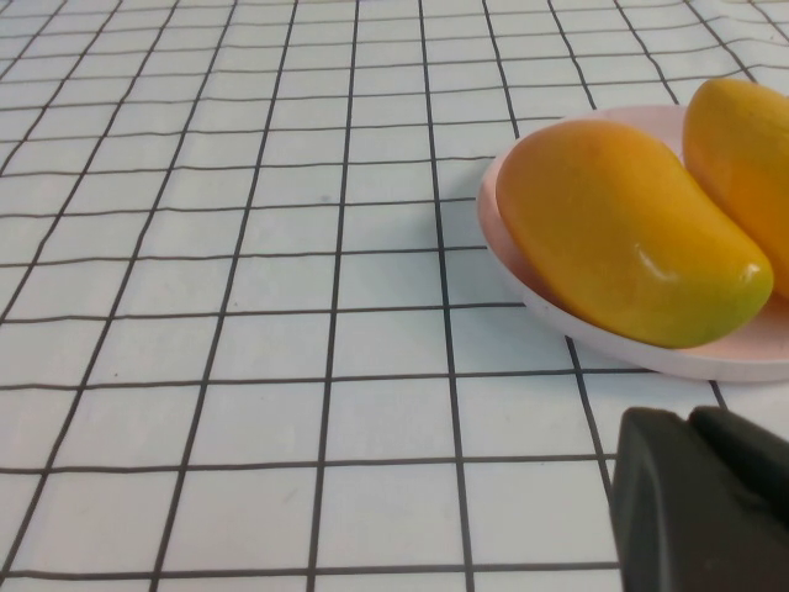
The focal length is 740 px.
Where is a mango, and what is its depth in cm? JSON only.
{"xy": [623, 234], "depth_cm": 26.1}
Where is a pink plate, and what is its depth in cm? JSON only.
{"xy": [752, 354], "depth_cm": 28.6}
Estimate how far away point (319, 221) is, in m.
0.37
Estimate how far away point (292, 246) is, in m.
0.36
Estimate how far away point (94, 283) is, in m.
0.35
